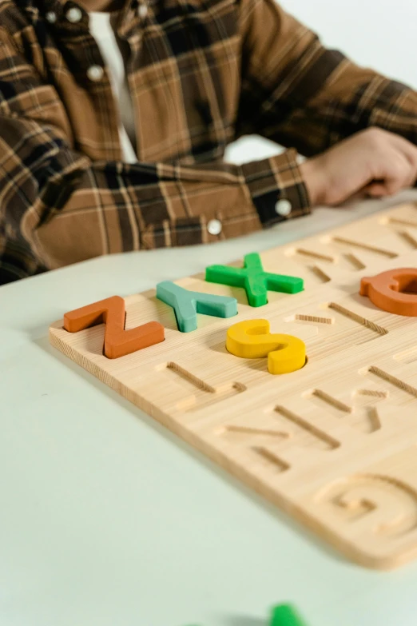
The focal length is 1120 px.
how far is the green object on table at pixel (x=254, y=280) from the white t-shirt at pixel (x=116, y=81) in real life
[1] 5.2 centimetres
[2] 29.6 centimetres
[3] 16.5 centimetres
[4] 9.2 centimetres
2
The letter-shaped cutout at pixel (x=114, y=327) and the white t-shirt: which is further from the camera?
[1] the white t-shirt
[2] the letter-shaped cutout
1
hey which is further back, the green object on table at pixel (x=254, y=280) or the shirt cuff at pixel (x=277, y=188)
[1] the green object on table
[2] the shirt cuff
2
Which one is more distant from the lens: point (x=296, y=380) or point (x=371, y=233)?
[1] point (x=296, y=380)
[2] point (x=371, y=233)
2
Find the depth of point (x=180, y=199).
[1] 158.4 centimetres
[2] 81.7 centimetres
2
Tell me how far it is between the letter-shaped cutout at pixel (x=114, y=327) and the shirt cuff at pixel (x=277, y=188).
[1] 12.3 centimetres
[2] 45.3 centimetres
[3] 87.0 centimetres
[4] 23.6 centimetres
4
